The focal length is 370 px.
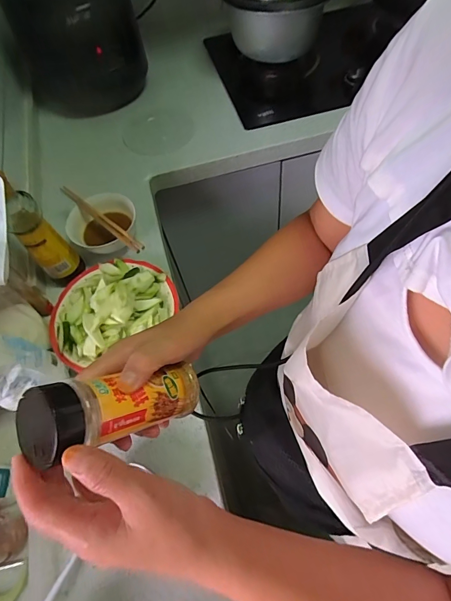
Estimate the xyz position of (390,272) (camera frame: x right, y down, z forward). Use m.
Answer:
(0.111, -0.018, 0.237)

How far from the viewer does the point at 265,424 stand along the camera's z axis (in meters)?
0.44

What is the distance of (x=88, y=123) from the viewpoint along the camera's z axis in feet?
3.20

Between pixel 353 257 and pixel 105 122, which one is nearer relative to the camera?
pixel 353 257

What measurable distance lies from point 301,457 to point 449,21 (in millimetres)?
402

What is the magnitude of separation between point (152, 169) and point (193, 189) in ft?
0.45

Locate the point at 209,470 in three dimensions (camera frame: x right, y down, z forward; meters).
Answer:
(-0.021, 0.245, 0.534)

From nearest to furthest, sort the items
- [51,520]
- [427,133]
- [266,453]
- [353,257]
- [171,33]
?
[427,133], [51,520], [353,257], [266,453], [171,33]

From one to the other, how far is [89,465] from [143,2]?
48.31 inches

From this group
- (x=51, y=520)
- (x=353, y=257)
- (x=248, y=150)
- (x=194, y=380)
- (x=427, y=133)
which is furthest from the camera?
(x=248, y=150)

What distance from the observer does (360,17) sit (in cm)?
111.7

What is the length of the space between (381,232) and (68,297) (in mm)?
537

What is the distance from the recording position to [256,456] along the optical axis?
447 mm

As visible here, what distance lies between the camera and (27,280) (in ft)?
2.24

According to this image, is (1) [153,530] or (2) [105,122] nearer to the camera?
(1) [153,530]

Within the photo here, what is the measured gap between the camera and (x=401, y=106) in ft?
0.73

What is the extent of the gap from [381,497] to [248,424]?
0.759ft

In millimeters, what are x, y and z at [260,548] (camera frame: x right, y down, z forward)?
(23, 161, 239)

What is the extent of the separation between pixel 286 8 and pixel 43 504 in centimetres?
93.6

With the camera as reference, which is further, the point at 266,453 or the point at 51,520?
the point at 266,453

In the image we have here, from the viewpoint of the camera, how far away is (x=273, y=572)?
0.764ft

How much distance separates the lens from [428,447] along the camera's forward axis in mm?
197

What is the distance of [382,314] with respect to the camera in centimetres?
24.5
